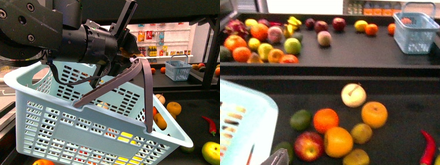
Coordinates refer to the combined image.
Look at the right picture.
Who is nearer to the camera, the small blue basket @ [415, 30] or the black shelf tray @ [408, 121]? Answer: black shelf tray
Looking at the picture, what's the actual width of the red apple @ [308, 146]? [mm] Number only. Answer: 80
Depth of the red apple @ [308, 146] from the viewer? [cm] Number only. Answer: 63
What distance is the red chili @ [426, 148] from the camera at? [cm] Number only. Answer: 69
